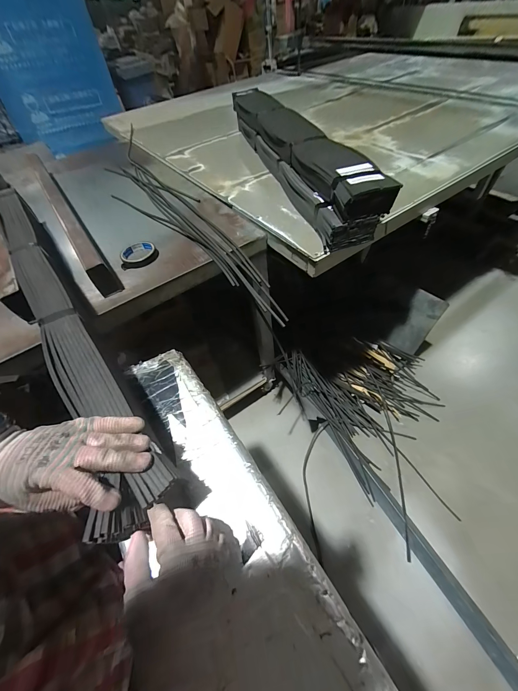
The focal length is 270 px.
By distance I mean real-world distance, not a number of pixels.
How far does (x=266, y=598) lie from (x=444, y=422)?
1.202 m

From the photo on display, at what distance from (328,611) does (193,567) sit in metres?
0.174

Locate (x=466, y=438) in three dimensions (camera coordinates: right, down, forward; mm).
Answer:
(897, 400, 1161)

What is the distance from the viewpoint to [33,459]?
254 mm

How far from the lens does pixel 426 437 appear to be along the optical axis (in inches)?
45.33

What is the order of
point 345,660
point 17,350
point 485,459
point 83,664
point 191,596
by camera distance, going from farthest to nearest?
point 485,459
point 17,350
point 83,664
point 345,660
point 191,596

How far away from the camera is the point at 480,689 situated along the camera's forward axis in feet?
2.400

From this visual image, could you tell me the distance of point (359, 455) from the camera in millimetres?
1125

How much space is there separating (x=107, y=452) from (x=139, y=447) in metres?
0.031

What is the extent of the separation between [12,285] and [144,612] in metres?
0.602

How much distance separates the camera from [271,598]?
0.993 feet

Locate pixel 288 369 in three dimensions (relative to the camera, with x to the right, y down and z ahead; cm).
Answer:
(12.6, 10.5, 116.1)

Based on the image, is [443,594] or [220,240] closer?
[220,240]

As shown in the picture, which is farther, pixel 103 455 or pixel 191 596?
pixel 103 455

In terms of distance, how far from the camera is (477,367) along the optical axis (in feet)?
4.565

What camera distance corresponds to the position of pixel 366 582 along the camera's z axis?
899 mm

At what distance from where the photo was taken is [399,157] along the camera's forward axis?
2.896 feet

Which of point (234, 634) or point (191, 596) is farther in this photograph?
point (234, 634)

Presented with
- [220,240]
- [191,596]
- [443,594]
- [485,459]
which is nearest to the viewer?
[191,596]

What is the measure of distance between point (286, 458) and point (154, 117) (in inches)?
70.84

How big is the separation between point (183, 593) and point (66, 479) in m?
0.144

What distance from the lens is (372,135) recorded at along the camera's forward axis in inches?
42.95

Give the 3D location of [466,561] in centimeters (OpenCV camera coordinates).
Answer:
(69.0, 72.0, 89.7)
